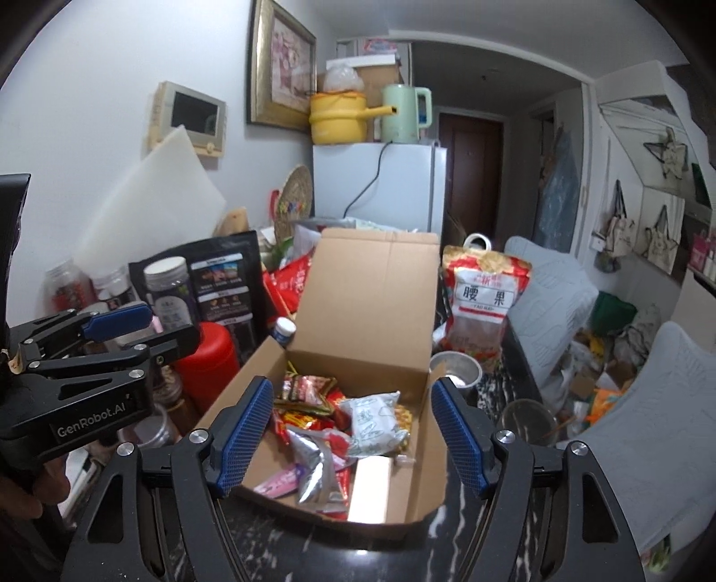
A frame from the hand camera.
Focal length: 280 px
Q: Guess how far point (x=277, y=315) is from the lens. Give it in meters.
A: 0.463
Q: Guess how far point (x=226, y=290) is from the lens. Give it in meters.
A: 0.417
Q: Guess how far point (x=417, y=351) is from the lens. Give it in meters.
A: 0.410
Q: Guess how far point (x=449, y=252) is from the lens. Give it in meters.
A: 0.485
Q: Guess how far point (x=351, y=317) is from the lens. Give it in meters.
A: 0.448
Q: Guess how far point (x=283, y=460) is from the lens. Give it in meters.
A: 0.347
